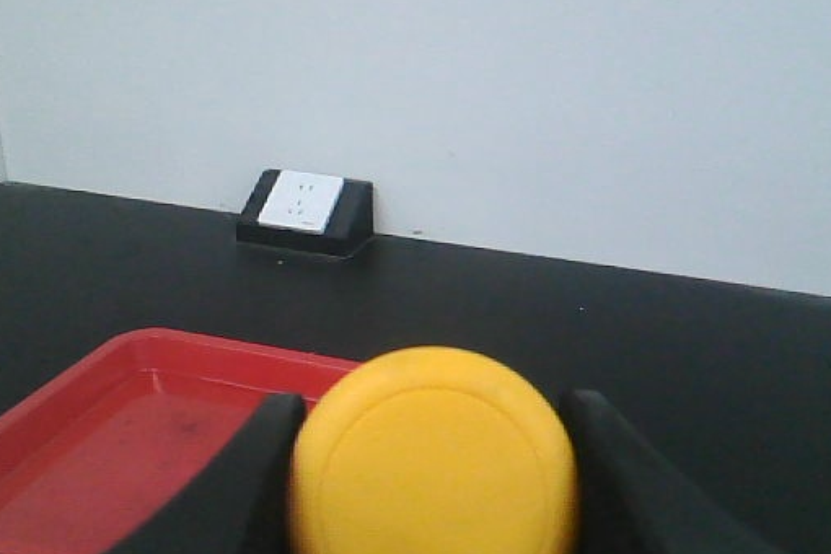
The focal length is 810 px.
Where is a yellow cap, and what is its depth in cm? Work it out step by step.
Pixel: (434, 488)
Opposite edges: (292, 505), (575, 505)
Size in pixels = 575 − 292 = 283 px
True size ≈ 3.6 cm
Depth = focal length × true size ÷ size in pixels = 810 × 3.6 ÷ 283 = 10.3 cm
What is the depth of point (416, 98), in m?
0.953
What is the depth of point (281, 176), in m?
1.018
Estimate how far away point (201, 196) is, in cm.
109.8
